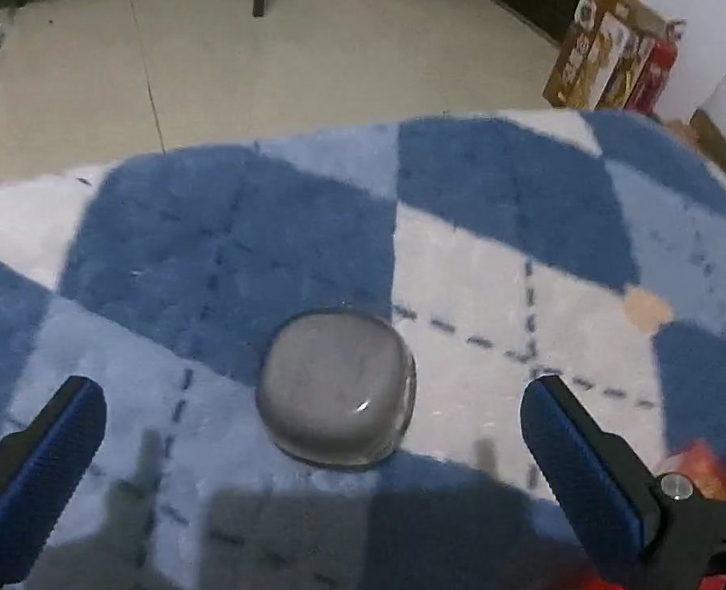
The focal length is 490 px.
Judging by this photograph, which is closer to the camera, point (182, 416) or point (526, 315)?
point (182, 416)

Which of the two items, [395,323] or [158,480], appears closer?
[158,480]

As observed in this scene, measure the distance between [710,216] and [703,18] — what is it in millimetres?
1300

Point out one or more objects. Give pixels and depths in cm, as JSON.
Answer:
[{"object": "tiled floor", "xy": [197, 74], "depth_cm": 107.1}, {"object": "smooth grey rounded case", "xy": [337, 398], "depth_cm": 14.2}]

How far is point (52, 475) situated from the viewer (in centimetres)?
7.4

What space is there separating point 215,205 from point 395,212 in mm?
81

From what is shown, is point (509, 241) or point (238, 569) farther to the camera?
point (509, 241)

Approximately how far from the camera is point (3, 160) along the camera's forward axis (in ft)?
2.581

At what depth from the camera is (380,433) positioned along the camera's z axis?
0.145 meters

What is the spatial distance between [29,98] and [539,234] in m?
1.193

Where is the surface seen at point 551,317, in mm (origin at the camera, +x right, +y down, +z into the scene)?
(85, 12, 210)

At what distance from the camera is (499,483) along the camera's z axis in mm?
168

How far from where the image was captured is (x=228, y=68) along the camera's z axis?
1.112 metres

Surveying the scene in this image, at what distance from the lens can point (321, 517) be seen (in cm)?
15.2

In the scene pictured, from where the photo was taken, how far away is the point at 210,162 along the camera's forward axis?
0.698 feet

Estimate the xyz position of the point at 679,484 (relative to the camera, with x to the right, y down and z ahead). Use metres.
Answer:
(0.062, 0.038, 0.075)

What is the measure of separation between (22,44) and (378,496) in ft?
5.009

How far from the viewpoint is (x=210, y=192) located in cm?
20.5
